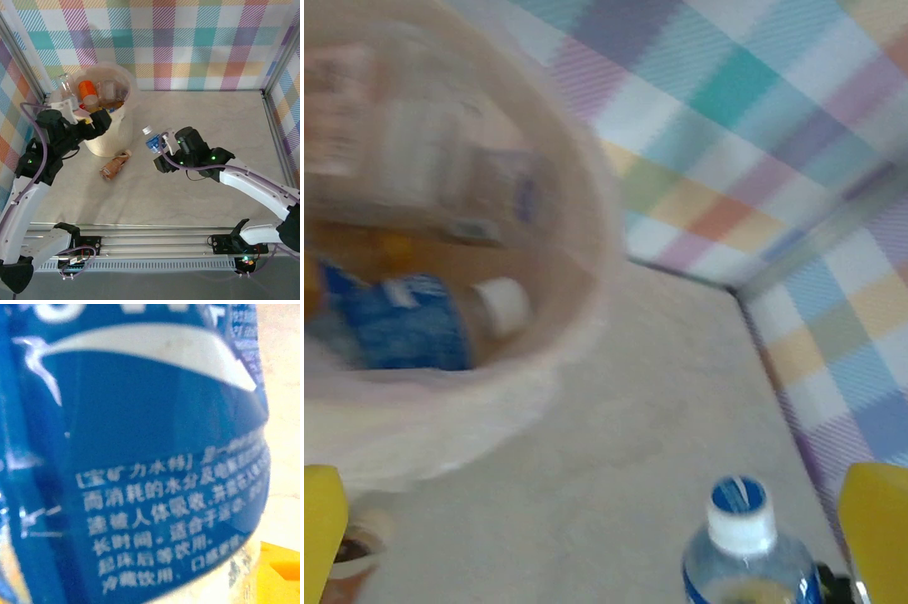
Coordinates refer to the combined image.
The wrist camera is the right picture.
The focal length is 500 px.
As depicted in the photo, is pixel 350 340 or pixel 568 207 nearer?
pixel 350 340

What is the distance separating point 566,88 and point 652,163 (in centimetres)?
17.3

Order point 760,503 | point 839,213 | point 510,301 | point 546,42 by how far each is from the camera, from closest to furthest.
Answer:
point 760,503
point 510,301
point 546,42
point 839,213

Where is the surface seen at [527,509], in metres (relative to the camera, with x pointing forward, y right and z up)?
(0.463, -0.075, -0.197)

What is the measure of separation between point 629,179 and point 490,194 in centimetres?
46.9

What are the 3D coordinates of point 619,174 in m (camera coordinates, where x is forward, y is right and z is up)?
(0.678, 0.018, 0.175)

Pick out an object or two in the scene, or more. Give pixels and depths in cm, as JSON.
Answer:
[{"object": "binned bottles", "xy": [393, 321], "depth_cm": 21.1}]

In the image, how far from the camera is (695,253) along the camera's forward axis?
2.900ft

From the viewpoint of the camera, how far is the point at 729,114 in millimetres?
639

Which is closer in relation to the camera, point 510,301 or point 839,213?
point 510,301

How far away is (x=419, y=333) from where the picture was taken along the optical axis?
0.214 m

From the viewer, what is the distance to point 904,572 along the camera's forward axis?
0.078 metres

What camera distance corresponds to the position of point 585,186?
26.7 cm

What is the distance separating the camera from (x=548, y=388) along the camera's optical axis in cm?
17.9

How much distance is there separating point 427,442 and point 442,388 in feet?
0.061

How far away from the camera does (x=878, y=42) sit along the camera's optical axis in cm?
60.2

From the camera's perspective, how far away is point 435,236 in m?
0.264

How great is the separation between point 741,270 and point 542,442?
1.974 feet
